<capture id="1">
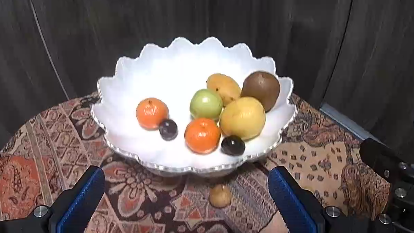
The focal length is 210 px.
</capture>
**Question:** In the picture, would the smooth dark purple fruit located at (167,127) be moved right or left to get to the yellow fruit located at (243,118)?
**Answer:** right

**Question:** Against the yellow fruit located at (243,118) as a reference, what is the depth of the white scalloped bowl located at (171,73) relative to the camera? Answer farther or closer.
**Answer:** farther

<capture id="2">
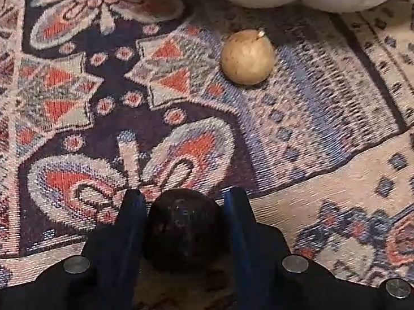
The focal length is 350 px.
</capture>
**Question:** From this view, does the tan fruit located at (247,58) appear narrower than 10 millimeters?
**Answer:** Nope

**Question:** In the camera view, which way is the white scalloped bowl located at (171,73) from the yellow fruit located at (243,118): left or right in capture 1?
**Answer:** left

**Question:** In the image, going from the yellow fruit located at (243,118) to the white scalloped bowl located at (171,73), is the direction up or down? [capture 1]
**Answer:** up

